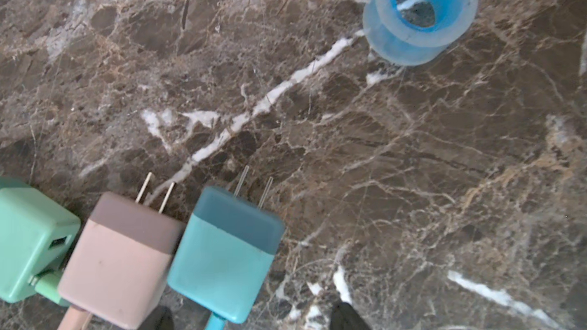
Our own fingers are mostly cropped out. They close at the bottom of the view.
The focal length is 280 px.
Question: Operator check: the teal plug at pixel (10,234) left or right of TCP?
Answer: Hmm, left.

Question: Determine how far the end effector tips are from the free pink socket.
Answer: 6 cm, roughly.

